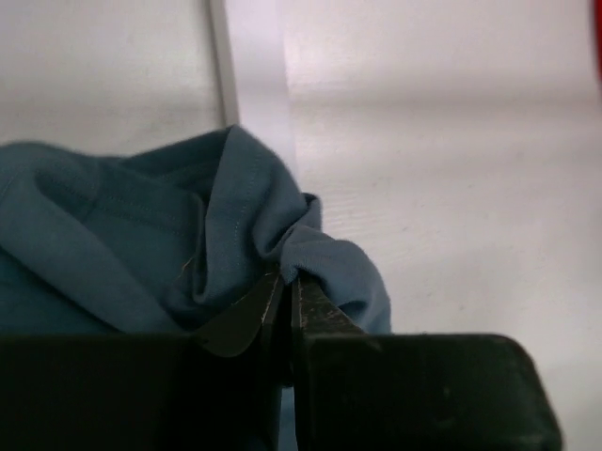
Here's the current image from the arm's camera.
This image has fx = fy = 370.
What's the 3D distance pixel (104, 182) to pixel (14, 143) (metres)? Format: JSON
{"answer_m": 0.040}
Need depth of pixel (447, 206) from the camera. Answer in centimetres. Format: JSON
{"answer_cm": 26.2}
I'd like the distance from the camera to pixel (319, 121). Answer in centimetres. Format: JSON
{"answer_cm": 21.7}
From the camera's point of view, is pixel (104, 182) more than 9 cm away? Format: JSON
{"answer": true}
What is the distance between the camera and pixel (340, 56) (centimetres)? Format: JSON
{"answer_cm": 21.9}
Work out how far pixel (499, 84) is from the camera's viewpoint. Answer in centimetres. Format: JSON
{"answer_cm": 27.2}
